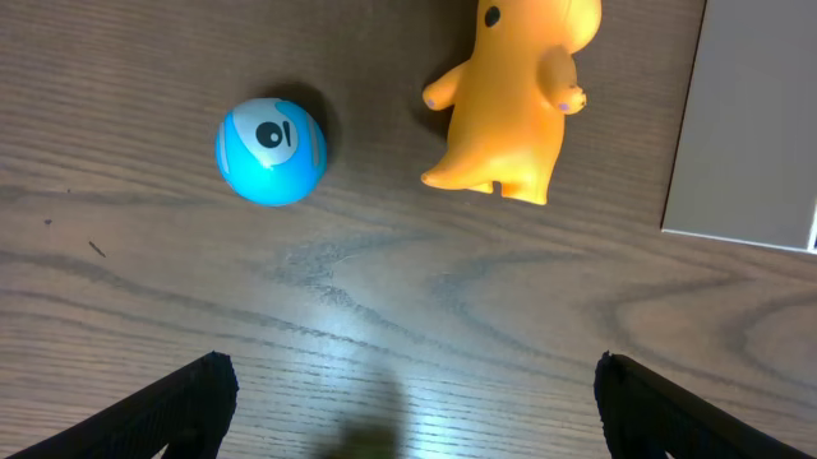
> Which side of the fingers is the blue ball on, and how far over?
1: right 6.9cm 2: left 6.9cm
2: left 6.9cm
> Which side of the fingers is the yellow toy on, and how far over?
1: right 5.1cm 2: left 5.1cm
1: right 5.1cm
> For the gripper to line up with the yellow toy, what vertical move in the gripper's frame is needed?
1: down 4.4cm 2: up 4.4cm
2: up 4.4cm
